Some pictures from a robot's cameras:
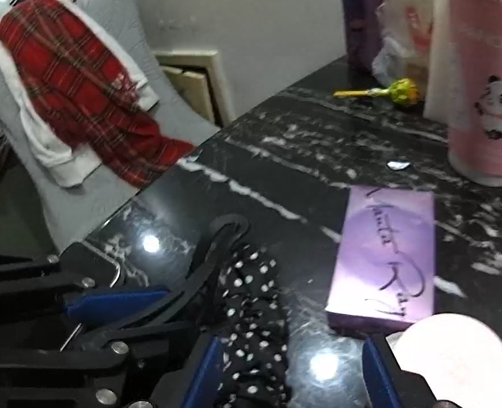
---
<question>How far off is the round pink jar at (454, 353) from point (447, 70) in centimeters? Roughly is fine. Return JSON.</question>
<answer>{"result_cm": 23}</answer>
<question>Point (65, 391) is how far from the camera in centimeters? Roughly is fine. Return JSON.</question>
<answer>{"result_cm": 10}</answer>
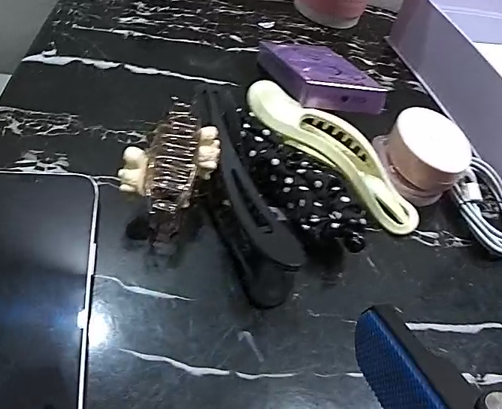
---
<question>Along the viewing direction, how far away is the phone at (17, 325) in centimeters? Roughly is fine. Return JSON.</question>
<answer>{"result_cm": 17}</answer>
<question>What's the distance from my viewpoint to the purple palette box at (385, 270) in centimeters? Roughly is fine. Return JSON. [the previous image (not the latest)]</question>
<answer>{"result_cm": 16}</answer>
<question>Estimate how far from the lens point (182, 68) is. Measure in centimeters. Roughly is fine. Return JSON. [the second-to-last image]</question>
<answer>{"result_cm": 93}</answer>
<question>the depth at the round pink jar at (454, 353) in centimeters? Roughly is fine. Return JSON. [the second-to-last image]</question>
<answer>{"result_cm": 11}</answer>
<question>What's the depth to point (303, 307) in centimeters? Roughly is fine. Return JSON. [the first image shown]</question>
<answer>{"result_cm": 17}</answer>
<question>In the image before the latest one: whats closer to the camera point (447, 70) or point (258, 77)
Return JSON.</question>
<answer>{"result": "point (447, 70)"}</answer>
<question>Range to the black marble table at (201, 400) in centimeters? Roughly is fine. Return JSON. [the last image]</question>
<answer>{"result_cm": 17}</answer>
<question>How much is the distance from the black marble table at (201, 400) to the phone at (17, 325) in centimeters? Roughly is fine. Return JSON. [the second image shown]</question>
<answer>{"result_cm": 8}</answer>
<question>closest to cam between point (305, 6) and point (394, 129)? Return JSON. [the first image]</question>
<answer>{"result": "point (394, 129)"}</answer>
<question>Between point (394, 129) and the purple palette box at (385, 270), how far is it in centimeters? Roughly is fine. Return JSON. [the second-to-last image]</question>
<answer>{"result_cm": 16}</answer>
